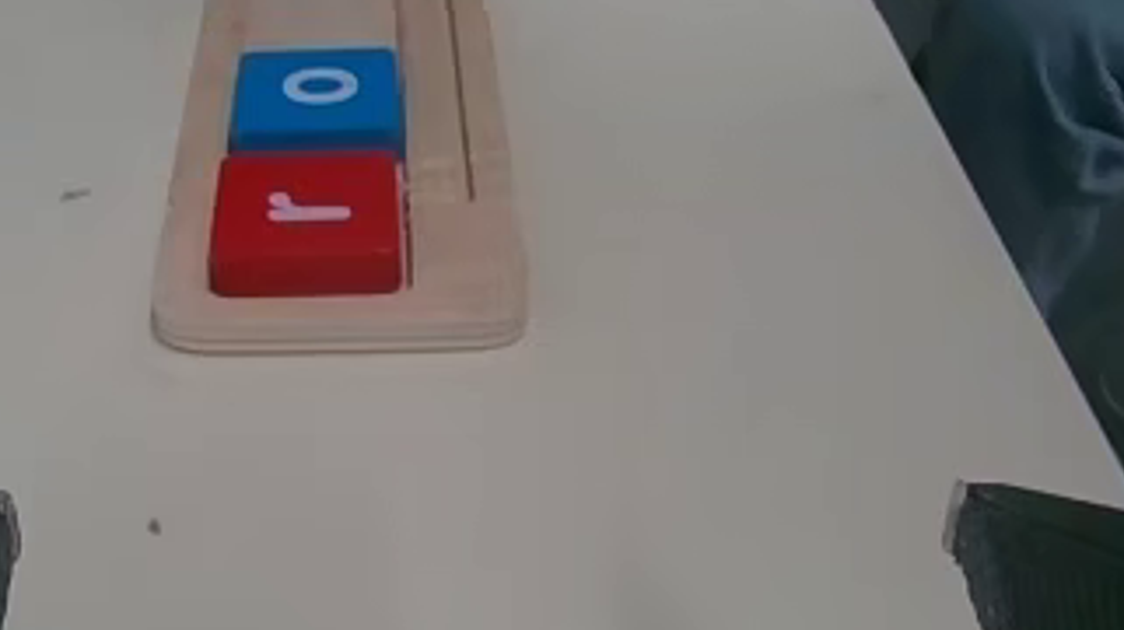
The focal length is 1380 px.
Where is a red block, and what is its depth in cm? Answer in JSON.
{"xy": [306, 218], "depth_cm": 23.4}
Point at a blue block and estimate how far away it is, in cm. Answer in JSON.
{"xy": [320, 96], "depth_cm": 26.3}
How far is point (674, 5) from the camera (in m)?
0.311
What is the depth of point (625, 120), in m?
0.275
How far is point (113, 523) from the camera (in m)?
0.196
